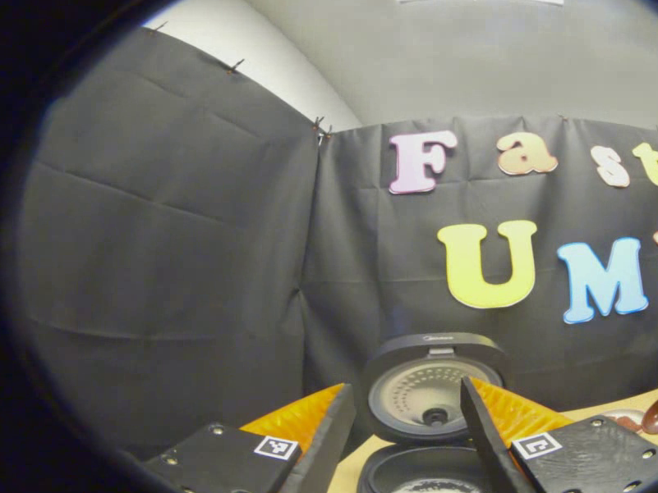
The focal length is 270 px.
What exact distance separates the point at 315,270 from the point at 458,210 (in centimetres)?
64.6

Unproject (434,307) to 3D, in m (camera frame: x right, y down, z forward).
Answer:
(0.357, 0.245, 0.836)

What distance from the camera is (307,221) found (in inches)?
47.46

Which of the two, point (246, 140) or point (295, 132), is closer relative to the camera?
point (246, 140)

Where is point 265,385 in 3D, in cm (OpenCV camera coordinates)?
(-26.0, 53.7, 79.2)

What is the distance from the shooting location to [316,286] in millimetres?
1079

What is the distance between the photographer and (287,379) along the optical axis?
0.88 metres

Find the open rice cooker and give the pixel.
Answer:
(427, 478)

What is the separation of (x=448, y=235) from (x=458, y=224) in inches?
2.54

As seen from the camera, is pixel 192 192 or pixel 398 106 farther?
pixel 398 106

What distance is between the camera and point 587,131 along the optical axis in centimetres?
69.3

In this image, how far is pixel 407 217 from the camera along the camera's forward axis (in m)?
1.00

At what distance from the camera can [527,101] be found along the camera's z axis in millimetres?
1828

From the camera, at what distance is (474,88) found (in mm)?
2020

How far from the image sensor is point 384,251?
39.29 inches

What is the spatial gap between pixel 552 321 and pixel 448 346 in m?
0.65

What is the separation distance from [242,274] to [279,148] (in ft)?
2.19

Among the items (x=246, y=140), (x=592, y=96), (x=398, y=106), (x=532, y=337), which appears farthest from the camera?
(x=398, y=106)
